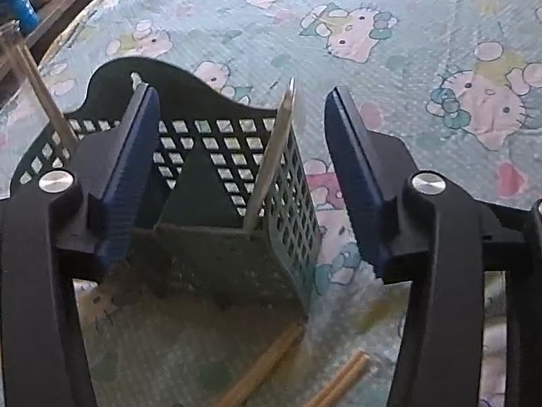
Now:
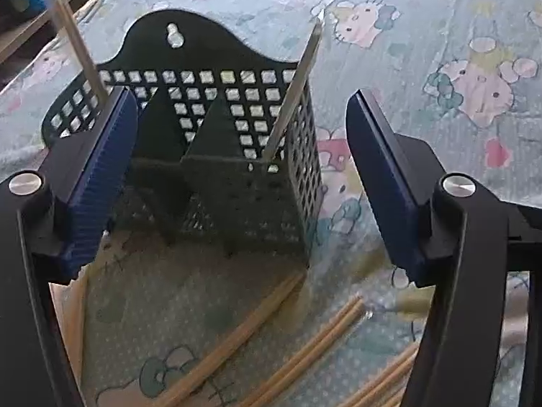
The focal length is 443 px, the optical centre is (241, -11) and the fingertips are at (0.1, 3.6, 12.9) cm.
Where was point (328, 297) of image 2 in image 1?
[330, 352]
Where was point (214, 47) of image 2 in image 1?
[184, 95]
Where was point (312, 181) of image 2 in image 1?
[305, 223]
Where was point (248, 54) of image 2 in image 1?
[223, 102]
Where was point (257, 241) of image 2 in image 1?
[251, 293]
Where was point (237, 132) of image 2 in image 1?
[220, 180]
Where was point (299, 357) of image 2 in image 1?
out of view
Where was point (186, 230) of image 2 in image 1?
[175, 284]
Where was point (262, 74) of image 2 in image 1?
[240, 123]
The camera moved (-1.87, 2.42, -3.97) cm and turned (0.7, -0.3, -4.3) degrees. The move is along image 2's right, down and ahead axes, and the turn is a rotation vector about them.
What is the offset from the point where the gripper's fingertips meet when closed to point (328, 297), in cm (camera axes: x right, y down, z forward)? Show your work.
Match in image 1: (330, 352)
Lens distortion: too large to triangulate
Estimated depth ≈ 22.7 cm
Right of the camera ≈ 5.5 cm
Down from the camera ≈ 19.5 cm
Offset = (right, down, depth) - fingertips = (5.5, 19.5, 22.7) - (0.1, 3.6, 12.9) = (5.4, 15.9, 9.8) cm
Between the fingers? no
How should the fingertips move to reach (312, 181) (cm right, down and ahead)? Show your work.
Match in image 1: (305, 223)
Lens distortion: too large to triangulate
Estimated depth ≈ 27.8 cm
Right of the camera ≈ 4.8 cm
Down from the camera ≈ 13.0 cm
Offset = (right, down, depth) - fingertips = (4.8, 13.0, 27.8) - (0.1, 3.6, 12.9) = (4.7, 9.4, 14.9) cm
Between the fingers? no
